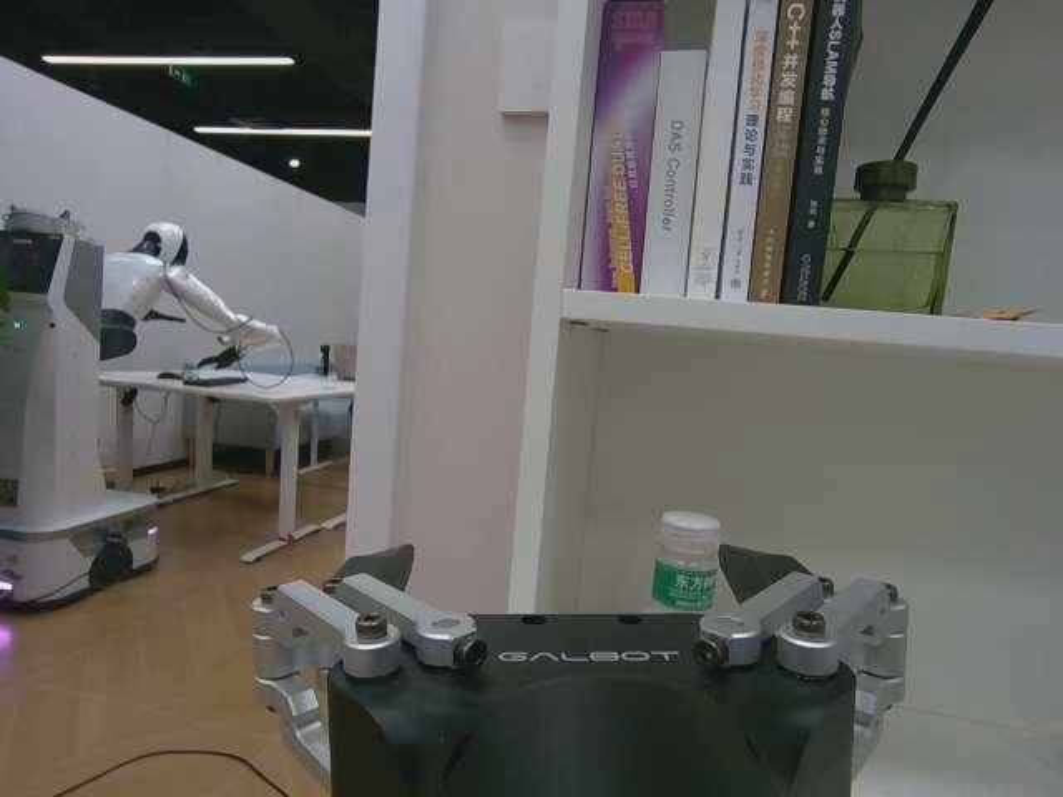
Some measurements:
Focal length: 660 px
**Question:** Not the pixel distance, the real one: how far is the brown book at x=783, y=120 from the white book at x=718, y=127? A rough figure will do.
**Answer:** 40 millimeters.

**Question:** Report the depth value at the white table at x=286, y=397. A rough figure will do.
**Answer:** 2815 millimeters.

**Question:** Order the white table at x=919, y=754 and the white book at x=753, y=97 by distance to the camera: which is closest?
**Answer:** The white book.

